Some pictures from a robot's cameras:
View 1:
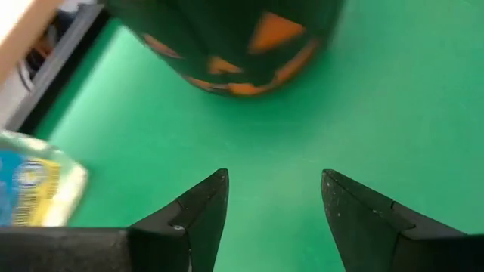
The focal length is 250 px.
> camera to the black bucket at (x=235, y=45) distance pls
roughly 4.9 inches
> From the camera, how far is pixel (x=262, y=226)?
roughly 7.2 inches
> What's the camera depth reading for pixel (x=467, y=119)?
roughly 6.8 inches
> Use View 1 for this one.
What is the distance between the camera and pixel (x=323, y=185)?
roughly 3.9 inches
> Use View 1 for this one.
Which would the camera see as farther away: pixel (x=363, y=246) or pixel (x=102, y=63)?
pixel (x=102, y=63)
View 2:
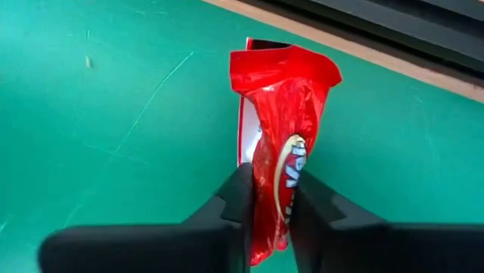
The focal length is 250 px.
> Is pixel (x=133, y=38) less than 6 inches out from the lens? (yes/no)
yes
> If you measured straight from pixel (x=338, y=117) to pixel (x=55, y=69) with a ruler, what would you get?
roughly 5.2 inches
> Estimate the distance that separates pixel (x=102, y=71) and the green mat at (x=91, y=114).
roughly 0.8 inches
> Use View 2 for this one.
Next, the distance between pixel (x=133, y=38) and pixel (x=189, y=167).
roughly 2.5 inches
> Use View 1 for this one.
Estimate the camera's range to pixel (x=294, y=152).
roughly 7.7 inches
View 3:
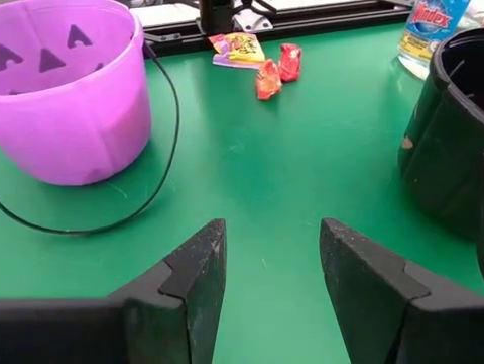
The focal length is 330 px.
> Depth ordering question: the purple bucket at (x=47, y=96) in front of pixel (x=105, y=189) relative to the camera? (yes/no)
yes
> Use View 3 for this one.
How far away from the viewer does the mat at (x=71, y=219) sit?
roughly 12.9 inches
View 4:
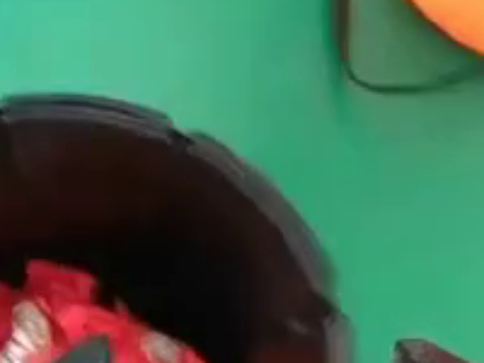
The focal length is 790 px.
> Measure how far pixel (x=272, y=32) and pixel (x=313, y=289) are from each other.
roughly 8.8 inches
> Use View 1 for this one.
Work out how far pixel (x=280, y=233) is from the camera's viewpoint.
roughly 7.0 inches
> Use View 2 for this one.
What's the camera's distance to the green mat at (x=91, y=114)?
roughly 4.5 inches
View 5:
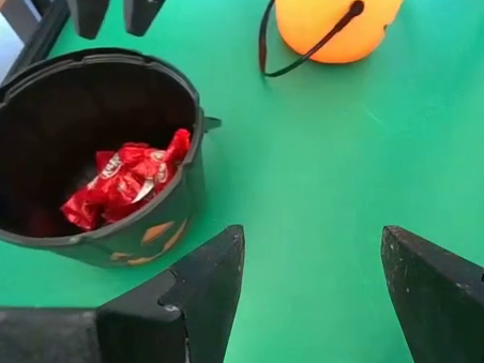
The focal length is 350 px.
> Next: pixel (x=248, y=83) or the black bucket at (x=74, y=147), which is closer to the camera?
the black bucket at (x=74, y=147)
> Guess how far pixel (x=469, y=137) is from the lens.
roughly 16.1 inches
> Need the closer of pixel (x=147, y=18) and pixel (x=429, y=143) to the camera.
pixel (x=147, y=18)
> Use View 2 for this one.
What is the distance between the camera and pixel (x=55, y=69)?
roughly 4.5 inches
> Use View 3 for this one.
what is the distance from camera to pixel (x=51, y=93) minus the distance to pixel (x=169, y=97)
roughly -8.5 inches
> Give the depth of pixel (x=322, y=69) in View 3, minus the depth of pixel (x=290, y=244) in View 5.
5.5 inches
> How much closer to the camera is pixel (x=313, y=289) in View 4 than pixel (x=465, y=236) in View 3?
3.0 inches
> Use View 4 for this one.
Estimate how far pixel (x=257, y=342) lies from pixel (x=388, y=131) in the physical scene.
roughly 6.8 inches
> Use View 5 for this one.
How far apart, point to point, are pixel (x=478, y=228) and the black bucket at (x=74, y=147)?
roughly 17.2 inches
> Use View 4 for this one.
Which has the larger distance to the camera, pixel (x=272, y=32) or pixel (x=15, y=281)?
pixel (x=272, y=32)
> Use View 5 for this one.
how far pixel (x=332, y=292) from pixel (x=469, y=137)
roughly 10.5 inches
